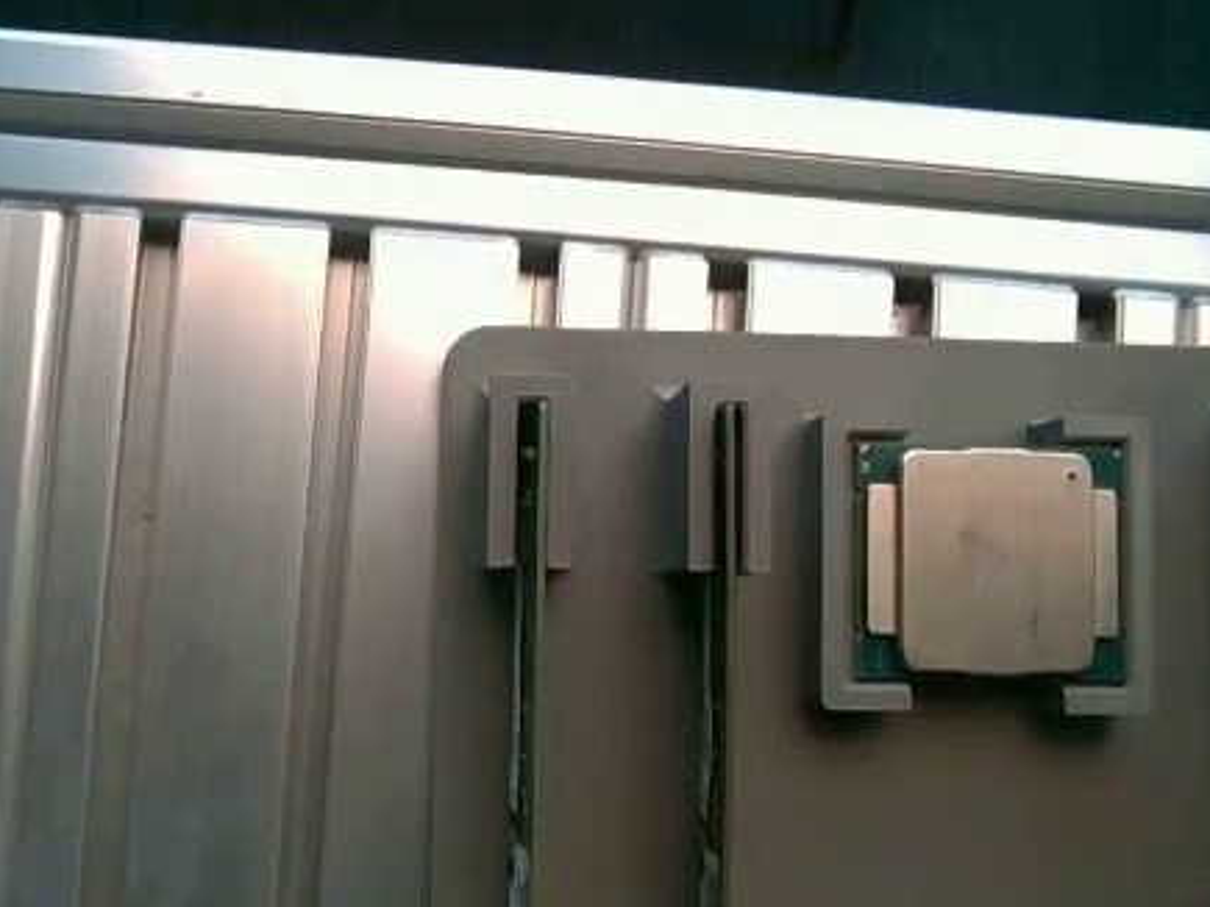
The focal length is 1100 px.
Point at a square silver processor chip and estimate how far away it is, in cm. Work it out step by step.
Position in the image: (997, 594)
Opposite edges: (997, 452), (997, 674)
Size in the image = 674 - 452 = 222 px
Actual size ≈ 4.2 cm
Depth = focal length · actual size / size in the image = 1100 · 4.2 / 222 = 20.8 cm
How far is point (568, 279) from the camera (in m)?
0.232
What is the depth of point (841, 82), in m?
1.113
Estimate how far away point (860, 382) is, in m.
0.224
